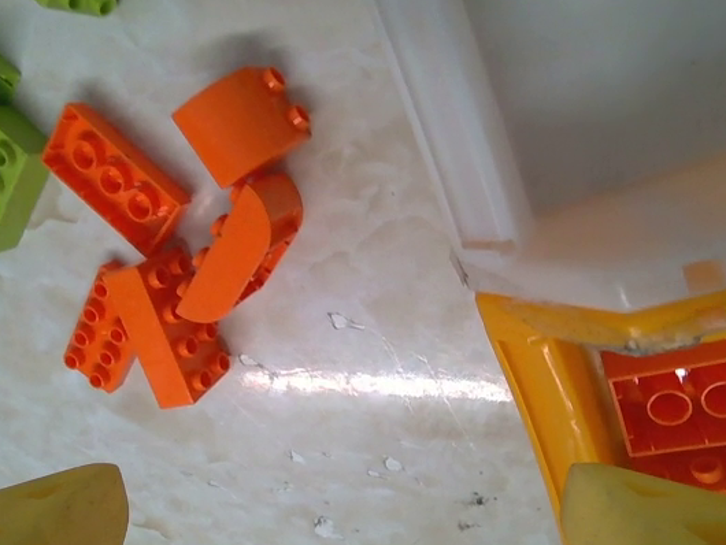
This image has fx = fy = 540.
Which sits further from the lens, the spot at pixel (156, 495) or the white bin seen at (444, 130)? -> the spot at pixel (156, 495)
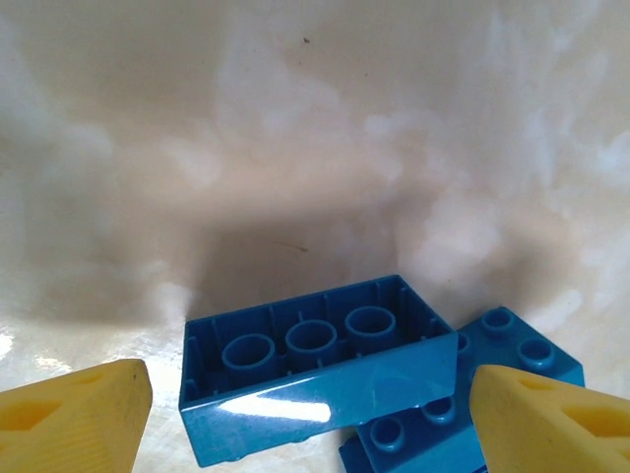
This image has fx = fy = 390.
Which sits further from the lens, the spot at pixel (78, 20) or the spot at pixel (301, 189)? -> the spot at pixel (301, 189)
